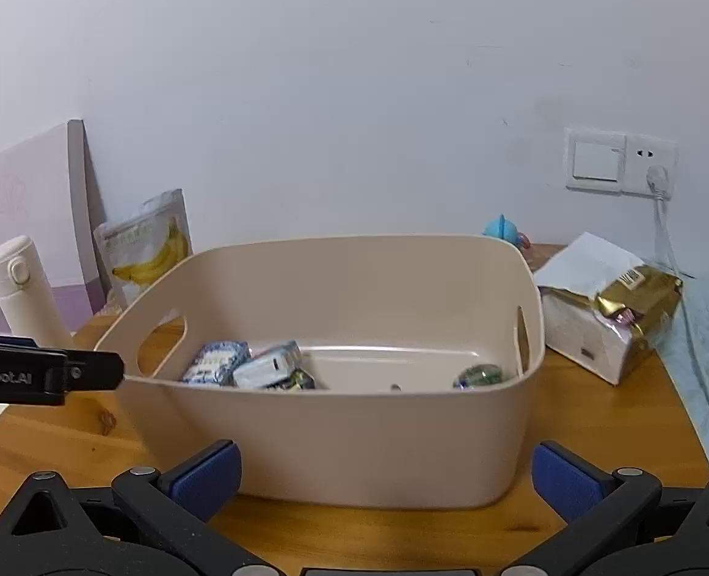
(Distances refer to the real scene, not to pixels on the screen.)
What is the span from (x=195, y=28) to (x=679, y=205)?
782mm

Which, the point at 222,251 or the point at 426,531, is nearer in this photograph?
the point at 426,531

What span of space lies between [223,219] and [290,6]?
357 millimetres

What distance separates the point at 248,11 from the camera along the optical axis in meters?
0.565

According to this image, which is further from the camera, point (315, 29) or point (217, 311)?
point (315, 29)

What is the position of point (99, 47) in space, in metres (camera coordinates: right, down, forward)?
(-0.444, -0.424, 0.618)

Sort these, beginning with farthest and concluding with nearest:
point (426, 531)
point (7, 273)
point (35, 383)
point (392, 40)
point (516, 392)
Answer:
point (392, 40), point (7, 273), point (426, 531), point (516, 392), point (35, 383)

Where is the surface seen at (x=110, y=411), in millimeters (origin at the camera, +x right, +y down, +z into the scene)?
(-254, 119, 410)

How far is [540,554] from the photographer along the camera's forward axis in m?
0.057

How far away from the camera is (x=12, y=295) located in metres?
0.381

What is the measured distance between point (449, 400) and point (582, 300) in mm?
231

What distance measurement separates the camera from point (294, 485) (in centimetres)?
26.8

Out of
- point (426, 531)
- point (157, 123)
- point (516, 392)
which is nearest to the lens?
point (516, 392)

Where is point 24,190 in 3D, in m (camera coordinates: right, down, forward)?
(-0.644, -0.209, 0.703)

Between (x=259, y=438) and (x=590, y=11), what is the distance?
0.633 meters

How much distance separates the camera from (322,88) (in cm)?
60.7

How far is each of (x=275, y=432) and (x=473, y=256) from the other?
22.8 cm

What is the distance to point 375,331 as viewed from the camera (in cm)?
43.3

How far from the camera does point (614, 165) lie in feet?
1.841

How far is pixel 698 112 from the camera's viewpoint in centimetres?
49.0

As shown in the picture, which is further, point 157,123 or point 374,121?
point 157,123

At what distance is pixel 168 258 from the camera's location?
0.545 m

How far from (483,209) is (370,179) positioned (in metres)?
0.170
